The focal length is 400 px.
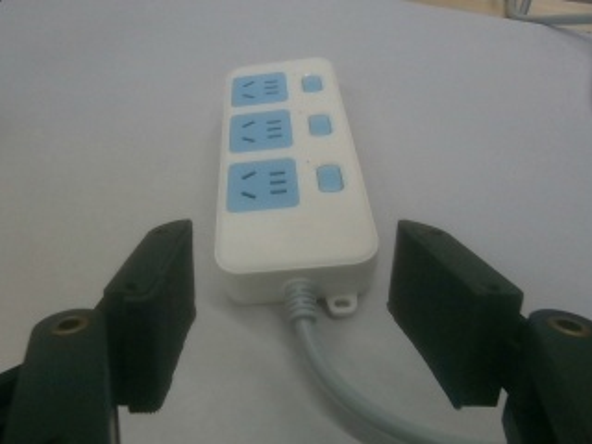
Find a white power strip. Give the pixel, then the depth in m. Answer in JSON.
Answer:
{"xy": [287, 158], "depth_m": 0.208}

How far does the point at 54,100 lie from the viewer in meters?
0.31

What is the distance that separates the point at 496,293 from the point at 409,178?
171 millimetres

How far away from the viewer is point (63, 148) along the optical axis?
0.893 ft

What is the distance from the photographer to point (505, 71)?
0.979 feet

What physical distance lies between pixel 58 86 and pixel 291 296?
0.30 m

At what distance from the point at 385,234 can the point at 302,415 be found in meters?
0.10

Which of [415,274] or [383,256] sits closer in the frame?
[415,274]

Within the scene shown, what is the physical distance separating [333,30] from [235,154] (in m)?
0.20

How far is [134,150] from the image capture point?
26.6 cm

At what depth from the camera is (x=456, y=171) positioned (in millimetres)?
238

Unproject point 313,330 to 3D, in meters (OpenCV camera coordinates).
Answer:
(0.007, 0.043, 0.162)

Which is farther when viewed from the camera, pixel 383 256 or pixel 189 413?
pixel 383 256

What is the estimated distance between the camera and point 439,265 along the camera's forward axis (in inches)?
3.25

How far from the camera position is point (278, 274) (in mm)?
167

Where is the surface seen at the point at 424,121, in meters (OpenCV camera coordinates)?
(0.082, -0.065, 0.268)

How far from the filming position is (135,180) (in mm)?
247

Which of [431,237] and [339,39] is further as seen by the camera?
[339,39]
